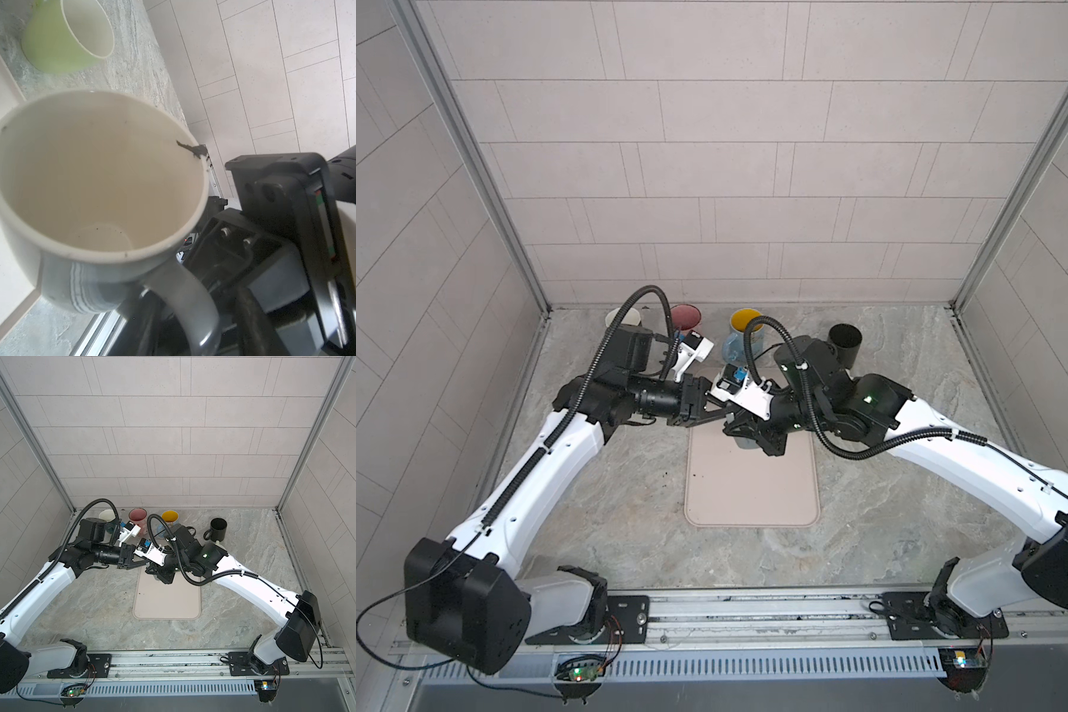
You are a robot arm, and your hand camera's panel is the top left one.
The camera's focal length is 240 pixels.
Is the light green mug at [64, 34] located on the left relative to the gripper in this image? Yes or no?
yes
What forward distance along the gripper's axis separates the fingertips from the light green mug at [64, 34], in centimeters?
Something like 25.9 centimeters.
